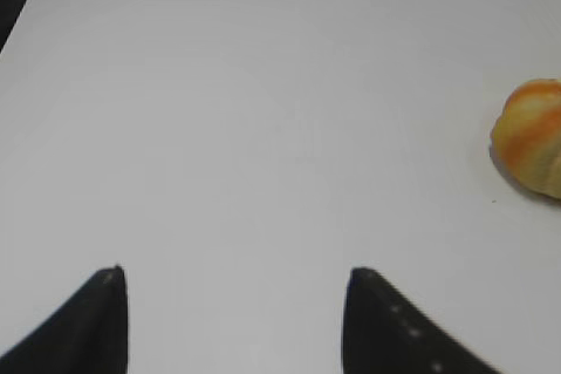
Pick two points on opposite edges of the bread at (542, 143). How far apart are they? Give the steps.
Physical size ≈ 7.0 cm
Endpoints: (542, 79), (542, 195)
Size in pixels = 195 - 79 = 116 px
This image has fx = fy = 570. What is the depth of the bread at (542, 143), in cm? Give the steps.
Distance from the camera = focal length * physical size / size in pixels = 570 * 7.0 / 116 = 34.4 cm
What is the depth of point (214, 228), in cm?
37.5
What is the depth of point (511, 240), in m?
0.345
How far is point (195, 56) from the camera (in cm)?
49.0
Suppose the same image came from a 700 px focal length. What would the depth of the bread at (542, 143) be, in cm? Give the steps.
Distance from the camera = focal length * physical size / size in pixels = 700 * 7.0 / 116 = 42.2 cm
